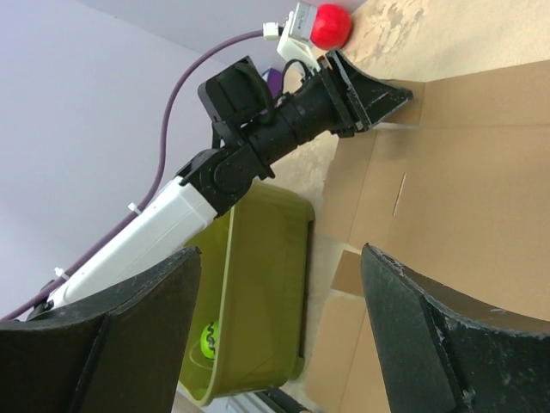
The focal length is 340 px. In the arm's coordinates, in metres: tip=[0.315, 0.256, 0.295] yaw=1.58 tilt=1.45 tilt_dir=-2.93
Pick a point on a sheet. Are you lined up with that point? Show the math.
Sheet: at (463, 172)
Where the gripper would land if lowered vertically: right of the picture
Error right in the picture ≈ -0.055 m
Error up in the picture ≈ 0.156 m
Picture right, in the arm's axes = (cos(yaw), sin(yaw)) = (cos(1.58), sin(1.58)) = (-0.009, 1.000)
Picture up, in the arm's axes = (-sin(yaw), cos(yaw)) = (-1.000, -0.009)
Move = error right × picture right + error up × picture up = -0.055 × (-0.009, 1.000) + 0.156 × (-1.000, -0.009) = (-0.156, -0.056) m
Target = tip + move = (0.315, 0.256) + (-0.156, -0.056) = (0.159, 0.200) m
Length of the move = √((-0.156)² + (-0.056)²) = 0.166 m
Lined up (within 0.02 m)? 0.166 ≥ 0.02, so no
